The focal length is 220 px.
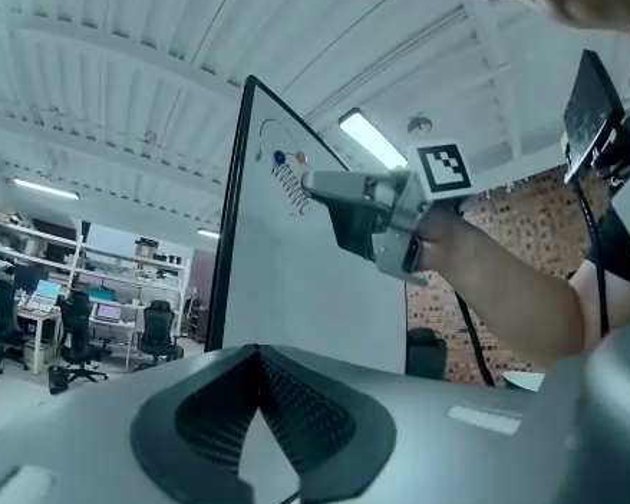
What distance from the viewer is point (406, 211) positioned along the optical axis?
0.220 meters

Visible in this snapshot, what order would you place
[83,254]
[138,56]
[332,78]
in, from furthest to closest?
[83,254] → [332,78] → [138,56]

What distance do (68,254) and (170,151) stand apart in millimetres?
2887

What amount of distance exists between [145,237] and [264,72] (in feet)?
11.774

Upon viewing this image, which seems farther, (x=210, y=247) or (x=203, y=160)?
(x=210, y=247)

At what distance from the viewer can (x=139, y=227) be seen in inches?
125.23

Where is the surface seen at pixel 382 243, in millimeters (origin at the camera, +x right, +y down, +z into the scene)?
(74, -9, 242)

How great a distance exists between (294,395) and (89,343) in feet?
10.383

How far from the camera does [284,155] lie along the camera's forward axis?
433 millimetres

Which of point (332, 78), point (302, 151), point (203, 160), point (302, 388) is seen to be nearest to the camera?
point (302, 388)

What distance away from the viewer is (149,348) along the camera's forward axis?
2.322 m

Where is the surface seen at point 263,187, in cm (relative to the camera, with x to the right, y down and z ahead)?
(-8.8, -11.4, 36.3)

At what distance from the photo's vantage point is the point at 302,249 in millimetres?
435

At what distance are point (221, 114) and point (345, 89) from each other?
1.129 m

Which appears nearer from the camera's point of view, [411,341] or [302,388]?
[302,388]

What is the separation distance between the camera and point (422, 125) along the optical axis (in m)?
1.497

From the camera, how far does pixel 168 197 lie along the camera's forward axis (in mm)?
3021

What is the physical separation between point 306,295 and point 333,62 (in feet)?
5.693

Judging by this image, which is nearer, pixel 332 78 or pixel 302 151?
pixel 302 151

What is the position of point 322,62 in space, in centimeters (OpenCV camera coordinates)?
(12.9, -139.1, 131.5)

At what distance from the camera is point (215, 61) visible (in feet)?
3.833

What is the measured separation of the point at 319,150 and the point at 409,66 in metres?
1.556

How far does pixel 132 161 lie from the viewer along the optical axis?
192.6 cm
